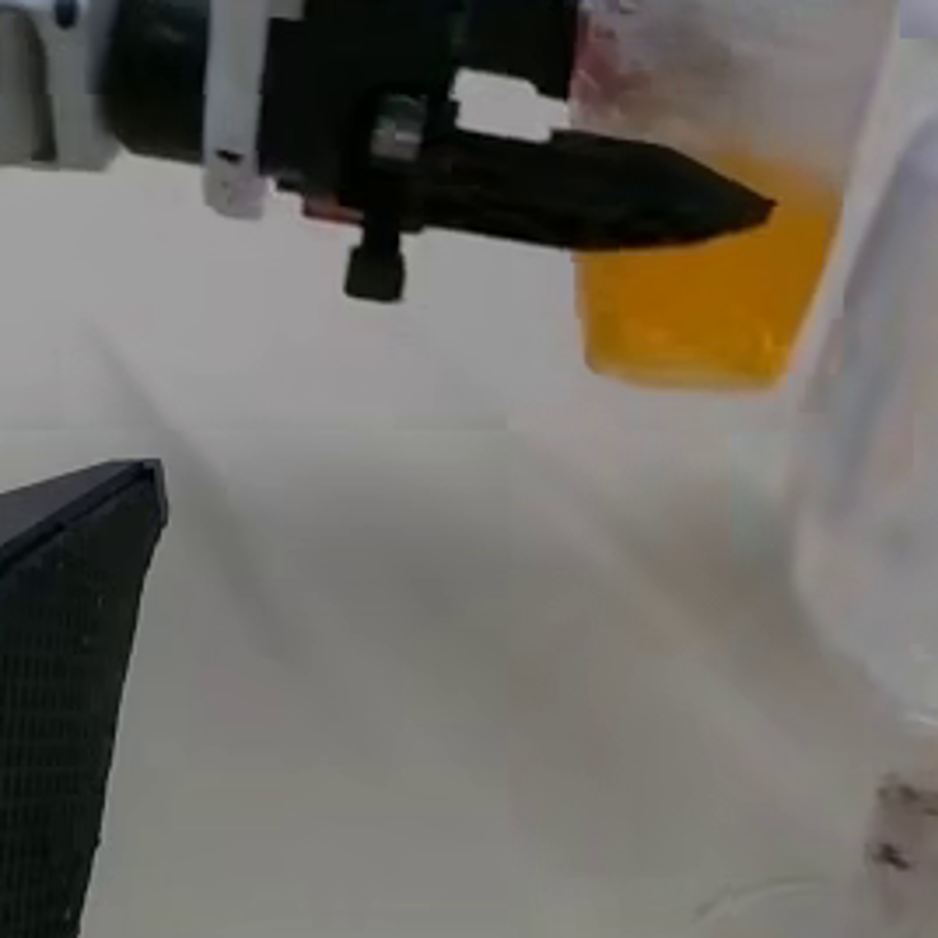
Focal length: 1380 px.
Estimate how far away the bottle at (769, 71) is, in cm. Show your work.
Actual size ≈ 6.0 cm
Edge pixels: (585, 34), (873, 92)
Apparent size = √((873 − 585)² + (92 − 34)²) = 294 px
Depth = focal length × actual size ÷ apparent size = 1380 × 6.0 ÷ 294 = 28.2 cm
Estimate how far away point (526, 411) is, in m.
0.427
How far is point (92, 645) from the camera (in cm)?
8.8
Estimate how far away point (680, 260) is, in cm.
30.2
